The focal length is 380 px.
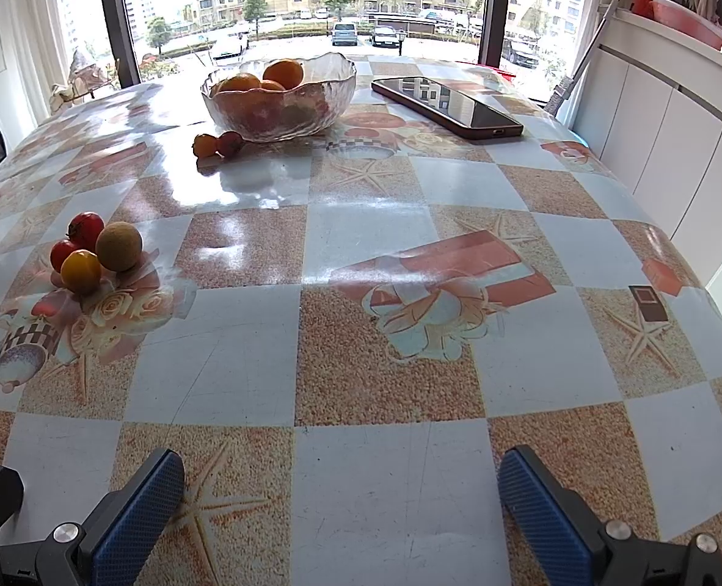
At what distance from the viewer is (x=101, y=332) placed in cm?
14.0

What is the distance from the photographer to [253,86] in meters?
0.240

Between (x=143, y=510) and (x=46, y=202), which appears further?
(x=46, y=202)

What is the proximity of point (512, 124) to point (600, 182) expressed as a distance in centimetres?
9.3

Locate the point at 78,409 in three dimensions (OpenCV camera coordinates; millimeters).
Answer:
(-113, 43, 114)

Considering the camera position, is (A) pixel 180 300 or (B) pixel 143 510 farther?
(A) pixel 180 300

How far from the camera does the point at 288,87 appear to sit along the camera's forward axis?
292 millimetres

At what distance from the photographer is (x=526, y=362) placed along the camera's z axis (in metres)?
0.137

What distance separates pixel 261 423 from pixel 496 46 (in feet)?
6.399

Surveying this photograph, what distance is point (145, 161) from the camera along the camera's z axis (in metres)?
0.261

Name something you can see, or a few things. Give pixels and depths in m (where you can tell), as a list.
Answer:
- dark phone (448, 107): 0.313 m
- glass bowl (280, 103)

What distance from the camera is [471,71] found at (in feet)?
1.554

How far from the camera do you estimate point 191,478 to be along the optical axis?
0.332 feet

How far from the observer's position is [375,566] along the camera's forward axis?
0.086m

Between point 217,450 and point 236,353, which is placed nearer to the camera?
point 217,450

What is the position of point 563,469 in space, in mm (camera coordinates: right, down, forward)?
(72, 58, 106)

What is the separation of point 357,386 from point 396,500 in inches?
1.66

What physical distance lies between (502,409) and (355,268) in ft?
0.285
